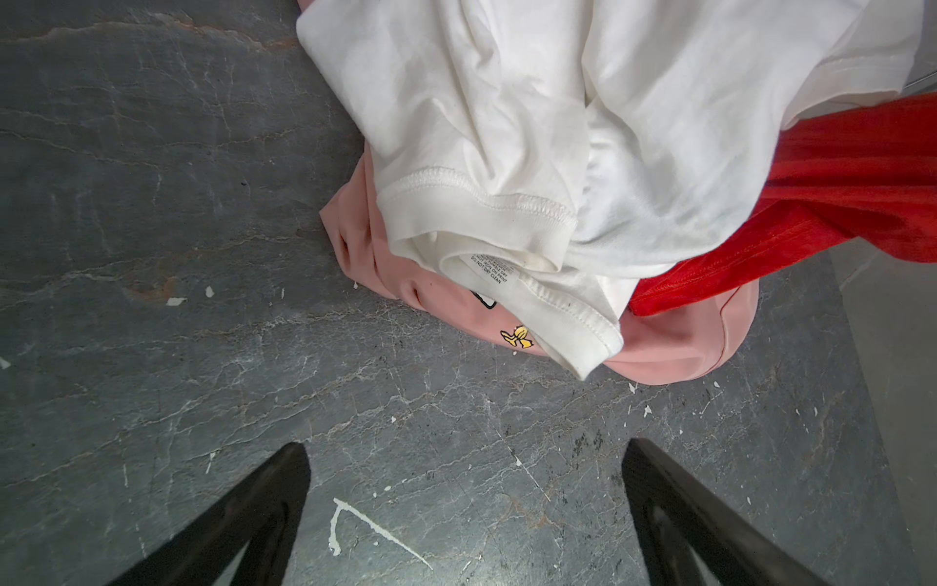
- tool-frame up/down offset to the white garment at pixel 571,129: Up by 7.8 cm.
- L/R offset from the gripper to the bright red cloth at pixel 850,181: Right by 17.3 cm.
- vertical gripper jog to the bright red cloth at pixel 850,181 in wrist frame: Up by 5.9 cm.
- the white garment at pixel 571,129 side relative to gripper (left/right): Right.
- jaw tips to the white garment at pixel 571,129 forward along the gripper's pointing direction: 11.6 cm.
